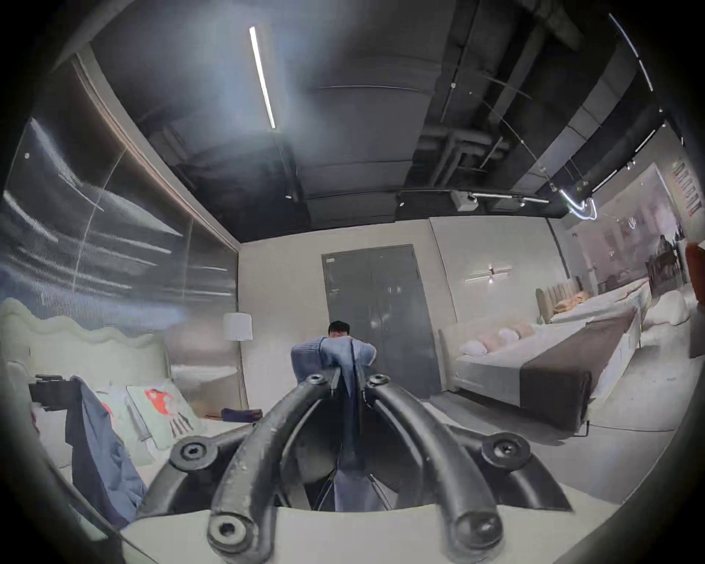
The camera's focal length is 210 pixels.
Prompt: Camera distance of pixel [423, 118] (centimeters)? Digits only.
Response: 149.1

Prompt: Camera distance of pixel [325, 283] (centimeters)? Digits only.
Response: 303.3

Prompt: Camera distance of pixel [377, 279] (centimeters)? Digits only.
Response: 307.6

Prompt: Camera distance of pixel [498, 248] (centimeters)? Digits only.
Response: 322.8

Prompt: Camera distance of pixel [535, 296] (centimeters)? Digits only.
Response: 297.1

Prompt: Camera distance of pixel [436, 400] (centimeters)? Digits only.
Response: 237.5

